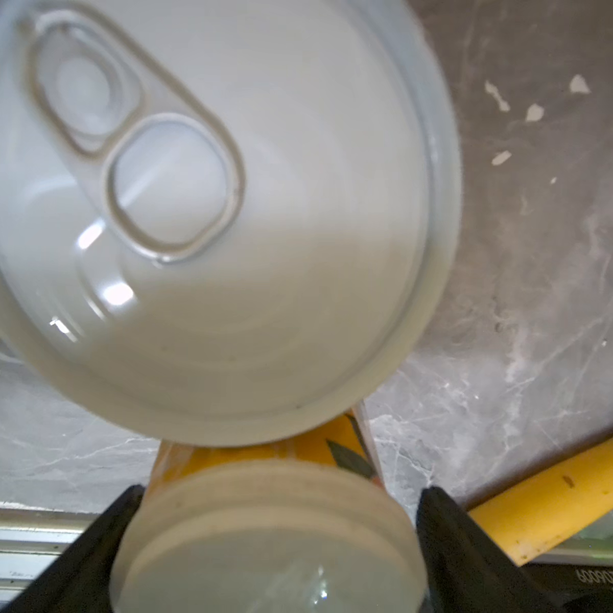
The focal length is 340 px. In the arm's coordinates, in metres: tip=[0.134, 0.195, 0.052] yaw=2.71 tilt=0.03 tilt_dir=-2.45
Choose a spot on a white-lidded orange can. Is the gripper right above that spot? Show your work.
White-lidded orange can: pixel (268, 542)
Going straight down, the gripper lands at: (280, 386)
Error right in the picture ≈ -0.002 m
Error up in the picture ≈ 0.026 m, after correcting for the viewing angle (in raw pixels, the point is below the landing spot)
Picture right, in the arm's axes = (cos(yaw), sin(yaw)) = (cos(2.71), sin(2.71)) = (-0.908, 0.418)
Picture up, in the arm's axes = (-sin(yaw), cos(yaw)) = (-0.418, -0.908)
Move = error right * picture right + error up * picture up = -0.002 * (-0.908, 0.418) + 0.026 * (-0.418, -0.908) = (-0.009, -0.024) m
Target = tip + move = (0.134, 0.195) + (-0.009, -0.024) = (0.125, 0.171) m
Distance to move = sqrt((-0.009)^2 + (-0.024)^2) = 0.026 m
Lined up (within 0.02 m)? 0.026 >= 0.02, so no
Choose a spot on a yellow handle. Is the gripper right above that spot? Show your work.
Yellow handle: pixel (574, 478)
Going straight down, the gripper lands at: (280, 386)
Error right in the picture ≈ 0.127 m
Error up in the picture ≈ -0.039 m
Picture right, in the arm's axes = (cos(yaw), sin(yaw)) = (cos(2.71), sin(2.71)) = (-0.908, 0.418)
Picture up, in the arm's axes = (-sin(yaw), cos(yaw)) = (-0.418, -0.908)
Move = error right * picture right + error up * picture up = 0.127 * (-0.908, 0.418) + (-0.039) * (-0.418, -0.908) = (-0.099, 0.088) m
Target = tip + move = (0.134, 0.195) + (-0.099, 0.088) = (0.035, 0.283) m
Distance to move = sqrt((-0.099)^2 + 0.088^2) = 0.132 m
Lined up (within 0.02 m)? 0.132 >= 0.02, so no
